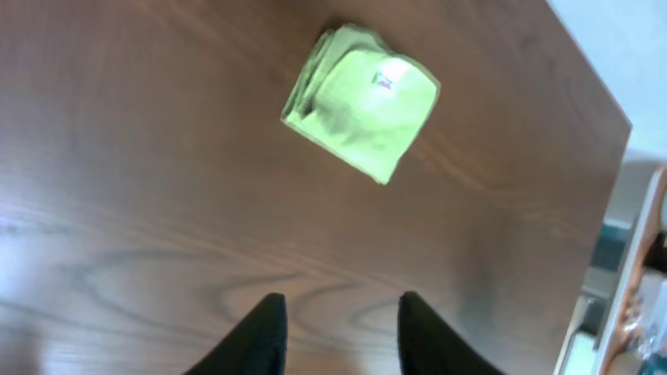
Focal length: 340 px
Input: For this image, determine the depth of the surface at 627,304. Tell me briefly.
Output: The camera depth at the surface at 627,304 is 100.8 cm.
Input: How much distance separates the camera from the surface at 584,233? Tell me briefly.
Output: The depth of the surface at 584,233 is 79.9 cm.
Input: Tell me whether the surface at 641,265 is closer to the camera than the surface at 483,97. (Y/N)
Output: N
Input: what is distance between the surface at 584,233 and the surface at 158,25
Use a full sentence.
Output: The distance of the surface at 584,233 from the surface at 158,25 is about 93.5 cm.
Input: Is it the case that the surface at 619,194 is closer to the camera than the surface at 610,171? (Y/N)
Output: N
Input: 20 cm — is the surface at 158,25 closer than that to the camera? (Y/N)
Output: N
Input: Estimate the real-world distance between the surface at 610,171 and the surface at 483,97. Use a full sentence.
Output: The direct distance between the surface at 610,171 and the surface at 483,97 works out to 55.4 cm.
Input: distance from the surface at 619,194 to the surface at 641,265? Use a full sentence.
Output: Going straight from the surface at 619,194 to the surface at 641,265 covers 22.6 cm.
